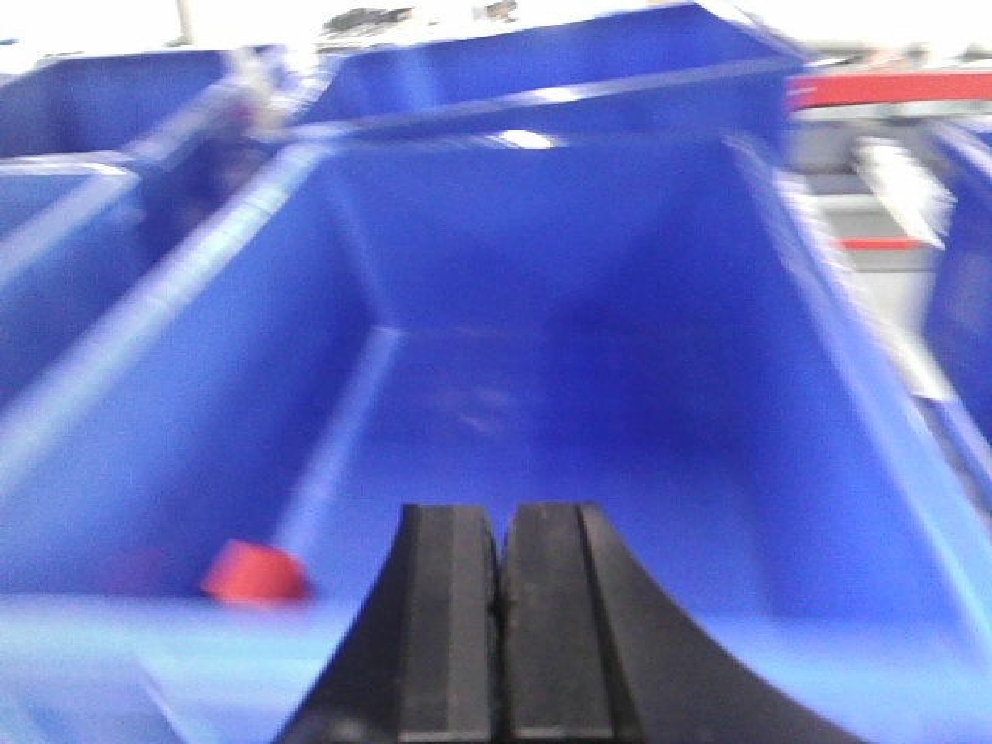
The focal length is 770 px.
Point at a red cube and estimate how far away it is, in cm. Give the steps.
Location: (253, 574)
Edge pixels: (254, 544), (254, 602)
Size in the image = 602 − 544 = 58 px
Physical size ≈ 3.3 cm
Distance = focal length × physical size ÷ size in the image = 770 × 3.3 ÷ 58 = 43.8 cm
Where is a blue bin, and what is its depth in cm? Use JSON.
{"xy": [620, 310], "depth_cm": 66.3}
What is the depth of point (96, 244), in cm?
55.2
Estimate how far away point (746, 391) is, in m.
0.502
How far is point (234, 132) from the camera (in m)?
0.782
